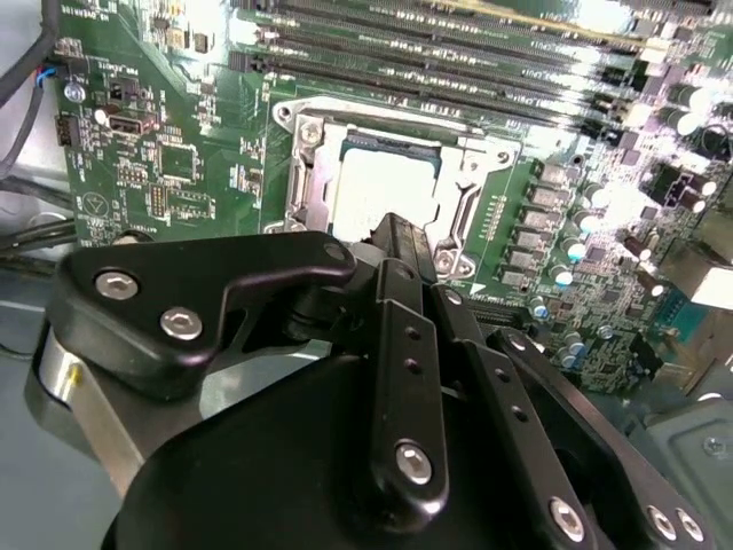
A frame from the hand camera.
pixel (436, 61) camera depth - 0.17m
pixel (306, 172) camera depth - 0.20m
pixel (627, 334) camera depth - 0.24m
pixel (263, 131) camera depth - 0.19m
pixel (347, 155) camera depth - 0.19m
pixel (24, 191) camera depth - 0.23m
